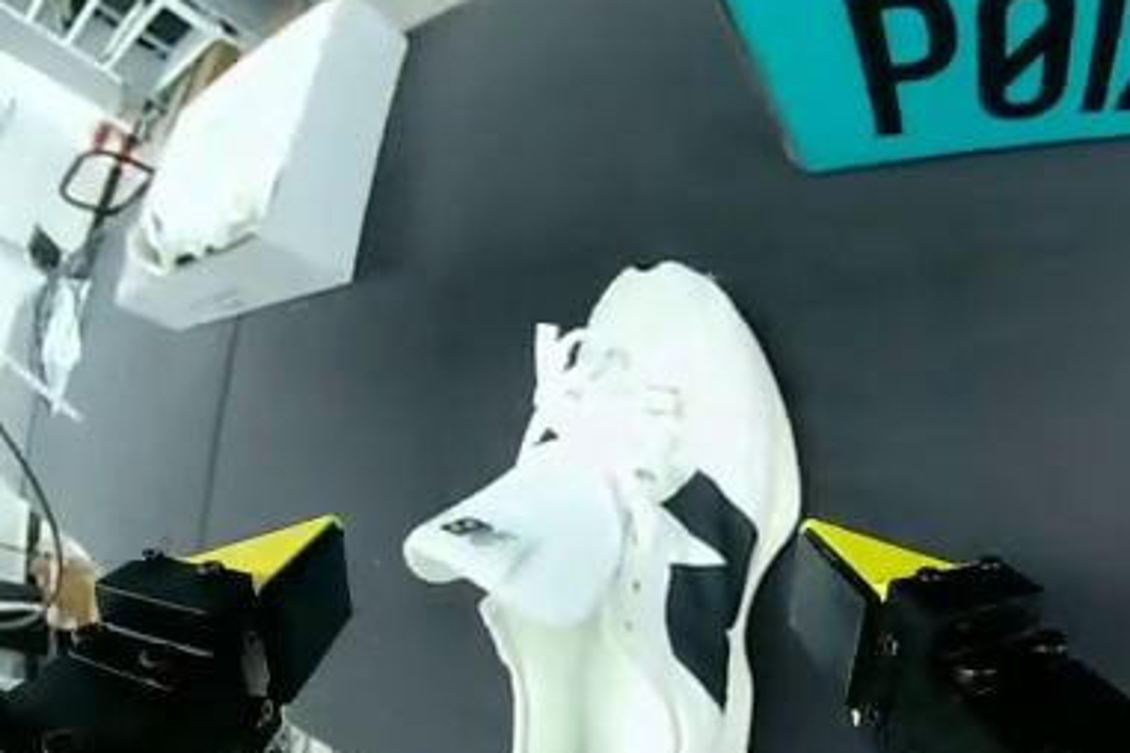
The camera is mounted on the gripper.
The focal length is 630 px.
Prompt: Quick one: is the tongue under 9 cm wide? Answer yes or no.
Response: yes

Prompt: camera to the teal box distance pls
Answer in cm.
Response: 20.6

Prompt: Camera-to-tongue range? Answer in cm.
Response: 20.0

